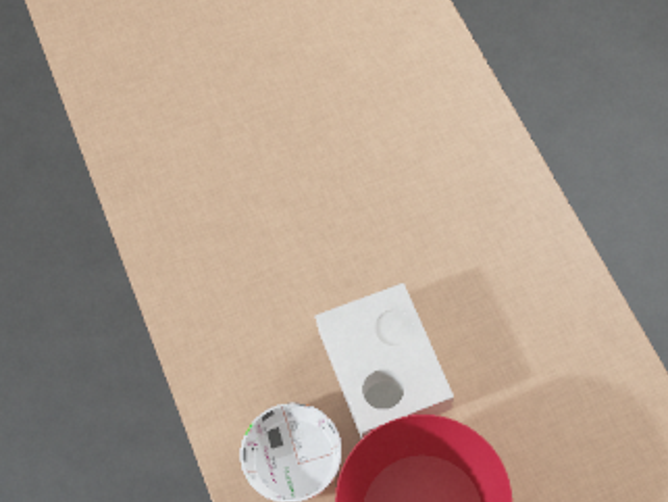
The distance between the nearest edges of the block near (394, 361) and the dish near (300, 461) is 2.2 cm.
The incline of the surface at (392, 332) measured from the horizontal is 2 deg.
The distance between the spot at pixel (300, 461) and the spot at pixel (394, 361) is 14.7 cm.
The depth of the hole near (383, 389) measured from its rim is 4.3 cm.
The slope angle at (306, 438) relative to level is 0 deg.
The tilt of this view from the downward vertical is 27 deg.
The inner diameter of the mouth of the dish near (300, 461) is 10.1 cm.
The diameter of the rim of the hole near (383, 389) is 4.4 cm.
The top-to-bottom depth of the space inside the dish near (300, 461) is 2.8 cm.
